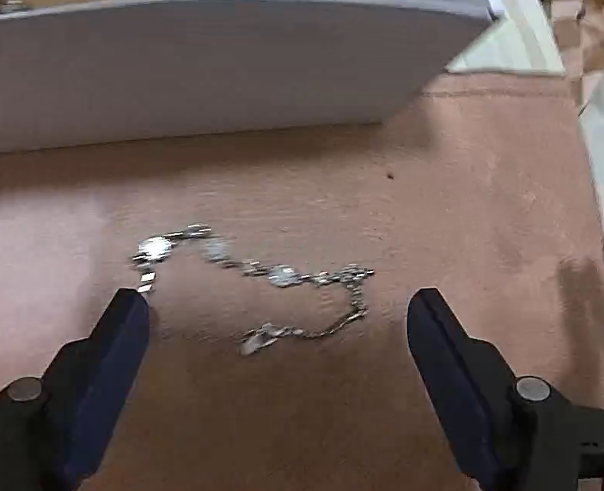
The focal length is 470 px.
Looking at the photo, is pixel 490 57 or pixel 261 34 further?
pixel 490 57

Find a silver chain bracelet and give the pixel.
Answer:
[283,275]

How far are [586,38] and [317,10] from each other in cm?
65.9

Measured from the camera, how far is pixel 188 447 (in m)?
0.129

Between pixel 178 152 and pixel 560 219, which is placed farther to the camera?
pixel 560 219

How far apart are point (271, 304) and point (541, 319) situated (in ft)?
0.384

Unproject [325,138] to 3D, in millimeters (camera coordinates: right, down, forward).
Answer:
(8, -37, 161)

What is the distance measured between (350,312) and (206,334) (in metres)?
0.047

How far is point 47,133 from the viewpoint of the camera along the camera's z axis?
118 millimetres

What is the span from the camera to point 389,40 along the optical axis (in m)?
0.107

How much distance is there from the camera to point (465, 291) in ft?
0.554

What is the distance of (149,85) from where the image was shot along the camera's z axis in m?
0.105

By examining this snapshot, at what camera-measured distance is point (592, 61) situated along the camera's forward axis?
54.1 centimetres

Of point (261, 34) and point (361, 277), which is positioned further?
point (361, 277)

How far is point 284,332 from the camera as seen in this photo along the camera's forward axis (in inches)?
5.69

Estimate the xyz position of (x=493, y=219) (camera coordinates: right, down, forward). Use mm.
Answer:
(78, -8, 179)

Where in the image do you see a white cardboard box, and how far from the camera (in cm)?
(135, 81), 10.2 cm

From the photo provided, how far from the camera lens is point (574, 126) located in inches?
8.27

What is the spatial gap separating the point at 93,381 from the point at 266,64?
82mm
